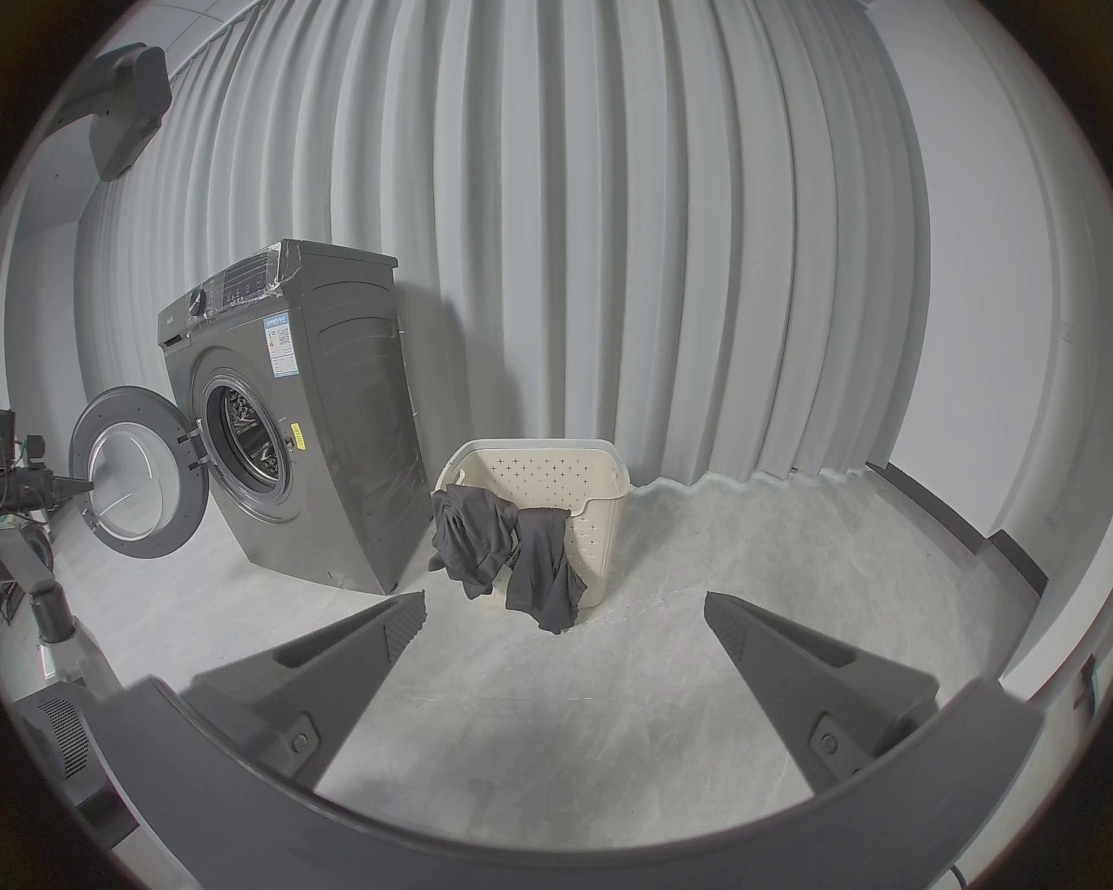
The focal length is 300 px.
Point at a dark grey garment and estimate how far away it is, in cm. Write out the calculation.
Pixel: (546, 588)
Edges: (514, 565), (576, 573)
Apparent size = √((576 − 514)² + (573 − 565)²) = 63 px
True size ≈ 11.9 cm
Distance = focal length × true size ÷ apparent size = 300 × 11.9 ÷ 63 = 56.7 cm
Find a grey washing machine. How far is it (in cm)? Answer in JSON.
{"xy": [291, 412], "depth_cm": 45.3}
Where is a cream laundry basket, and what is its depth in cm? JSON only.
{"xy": [581, 477], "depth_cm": 78.5}
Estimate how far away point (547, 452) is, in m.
0.764
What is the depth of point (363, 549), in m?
0.602
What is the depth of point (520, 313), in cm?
91.2
